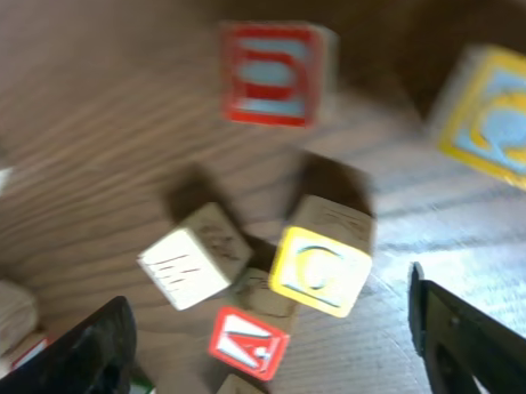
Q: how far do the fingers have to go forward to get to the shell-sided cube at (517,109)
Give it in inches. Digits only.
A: 1.0
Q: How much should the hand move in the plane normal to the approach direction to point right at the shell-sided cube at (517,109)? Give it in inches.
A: right 2.6, then up 2.0
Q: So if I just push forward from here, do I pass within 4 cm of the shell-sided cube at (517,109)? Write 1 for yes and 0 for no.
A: 0
